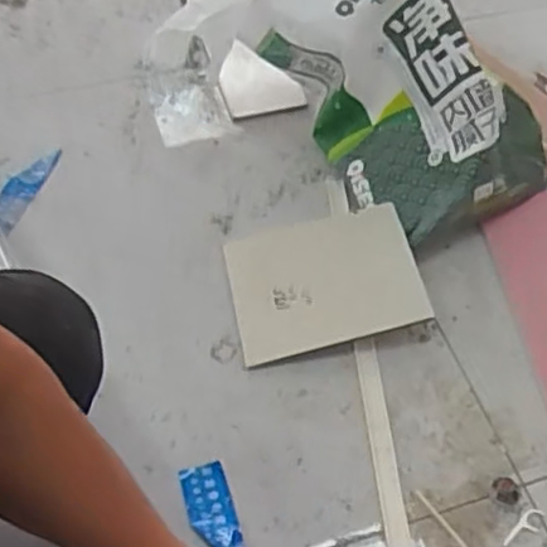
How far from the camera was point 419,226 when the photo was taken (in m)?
0.966

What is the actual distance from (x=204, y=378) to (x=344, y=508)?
207mm

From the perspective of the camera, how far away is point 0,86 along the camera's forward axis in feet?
3.627

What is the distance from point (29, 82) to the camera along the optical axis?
112.4 cm

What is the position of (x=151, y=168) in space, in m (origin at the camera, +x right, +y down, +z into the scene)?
(-0.161, -0.140, 1.061)

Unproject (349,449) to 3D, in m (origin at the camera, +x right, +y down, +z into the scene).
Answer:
(0.079, 0.183, 0.812)

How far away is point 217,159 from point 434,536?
0.570m

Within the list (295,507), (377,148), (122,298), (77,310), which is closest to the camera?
(77,310)

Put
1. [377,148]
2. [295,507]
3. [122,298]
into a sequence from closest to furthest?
[295,507], [122,298], [377,148]

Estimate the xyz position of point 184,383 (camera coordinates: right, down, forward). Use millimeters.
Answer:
(-95, 119, 854)

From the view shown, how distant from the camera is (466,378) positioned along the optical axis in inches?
34.07

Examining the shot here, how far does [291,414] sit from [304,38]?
0.463 meters

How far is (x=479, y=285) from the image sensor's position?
94.1 centimetres

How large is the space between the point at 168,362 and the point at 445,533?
1.124 ft

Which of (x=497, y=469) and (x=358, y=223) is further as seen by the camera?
(x=358, y=223)

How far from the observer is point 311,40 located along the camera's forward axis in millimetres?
979

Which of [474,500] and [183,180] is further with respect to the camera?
[183,180]

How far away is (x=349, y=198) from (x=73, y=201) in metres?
0.349

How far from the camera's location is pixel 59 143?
105.7 centimetres

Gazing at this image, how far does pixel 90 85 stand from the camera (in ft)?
3.699

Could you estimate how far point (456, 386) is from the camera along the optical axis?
85.7 centimetres

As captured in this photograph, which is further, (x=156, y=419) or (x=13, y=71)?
(x=13, y=71)

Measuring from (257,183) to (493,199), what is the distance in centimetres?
30.6
